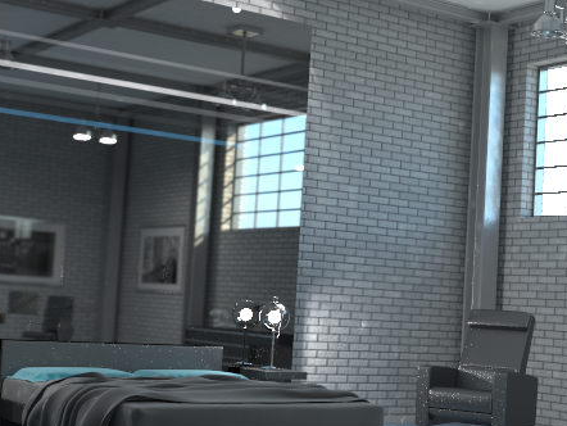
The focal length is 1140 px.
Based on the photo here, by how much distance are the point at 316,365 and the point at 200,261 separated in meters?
1.57

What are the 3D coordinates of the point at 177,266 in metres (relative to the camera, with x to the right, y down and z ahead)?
(-0.85, 0.43, 9.22)

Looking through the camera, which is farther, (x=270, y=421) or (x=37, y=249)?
(x=37, y=249)

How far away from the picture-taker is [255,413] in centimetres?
688

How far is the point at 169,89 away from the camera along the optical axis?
363 inches

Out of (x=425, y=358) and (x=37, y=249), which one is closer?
(x=37, y=249)

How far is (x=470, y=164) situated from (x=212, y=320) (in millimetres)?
3253

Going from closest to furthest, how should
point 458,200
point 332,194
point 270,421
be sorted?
point 270,421 → point 332,194 → point 458,200

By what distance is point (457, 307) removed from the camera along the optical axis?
11.0 metres

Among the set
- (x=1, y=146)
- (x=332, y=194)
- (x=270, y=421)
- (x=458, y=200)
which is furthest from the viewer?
(x=458, y=200)

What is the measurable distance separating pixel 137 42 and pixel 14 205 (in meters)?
1.65

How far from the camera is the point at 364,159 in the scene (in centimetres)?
1048

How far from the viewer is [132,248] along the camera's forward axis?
354 inches

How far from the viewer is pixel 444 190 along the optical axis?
11004 mm

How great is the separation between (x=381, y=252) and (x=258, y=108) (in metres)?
1.89

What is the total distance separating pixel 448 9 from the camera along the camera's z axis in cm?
1083

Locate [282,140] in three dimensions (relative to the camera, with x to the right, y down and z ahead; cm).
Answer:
(0, -62, 982)

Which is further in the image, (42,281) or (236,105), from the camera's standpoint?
(236,105)

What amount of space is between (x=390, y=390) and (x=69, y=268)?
3.43 meters

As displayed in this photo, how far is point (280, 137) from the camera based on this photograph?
386 inches

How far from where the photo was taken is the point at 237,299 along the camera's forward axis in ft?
31.2

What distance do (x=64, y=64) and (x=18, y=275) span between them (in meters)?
1.64

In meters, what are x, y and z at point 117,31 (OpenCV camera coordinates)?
(-1.31, -1.43, 9.00)
